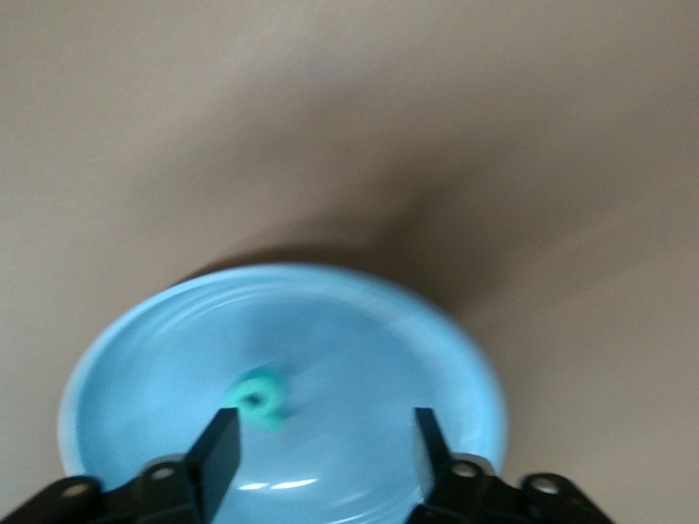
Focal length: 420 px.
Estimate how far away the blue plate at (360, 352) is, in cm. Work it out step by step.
Physical size ≈ 19.9 cm
Edges: (64, 394), (500, 394)
Size in pixels = 500 - 64 = 436 px
Depth = focal length * physical size / size in pixels = 420 * 19.9 / 436 = 19.2 cm
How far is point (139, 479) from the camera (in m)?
0.11
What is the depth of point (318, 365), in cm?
19.3
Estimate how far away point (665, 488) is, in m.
0.24
